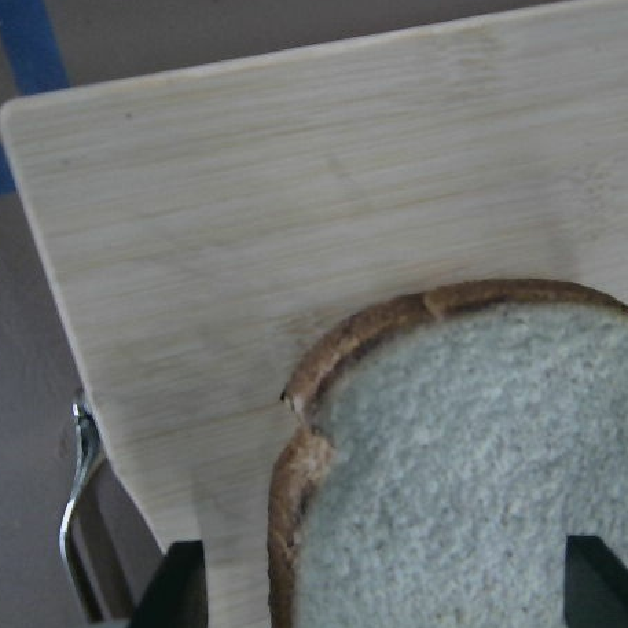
sideways move needed to align with the dark brown crust seen at (305, 462)?
0.7 inches to the left
Could you work out the full three-part move from my fingertips to the bread?
0.8 inches to the right; 1.4 inches up; 0.3 inches back
